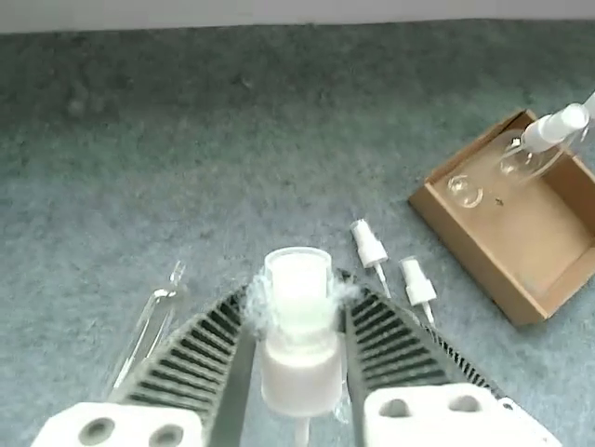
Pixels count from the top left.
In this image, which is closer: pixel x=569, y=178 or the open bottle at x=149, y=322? The open bottle at x=149, y=322 is closer.
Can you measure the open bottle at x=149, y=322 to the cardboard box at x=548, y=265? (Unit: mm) Roughly 367 millimetres.
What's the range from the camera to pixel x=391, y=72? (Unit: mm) It's about 455 millimetres away.
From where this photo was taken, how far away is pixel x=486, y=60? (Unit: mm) The camera is 482 millimetres from pixel x=486, y=60.
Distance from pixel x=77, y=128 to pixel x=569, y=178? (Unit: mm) That's roughly 466 millimetres.
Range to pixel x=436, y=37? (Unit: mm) Around 481 millimetres.
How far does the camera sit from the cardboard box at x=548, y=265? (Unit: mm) Estimated at 404 millimetres.
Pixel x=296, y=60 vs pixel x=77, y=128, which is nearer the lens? It looks like pixel x=77, y=128 is nearer.
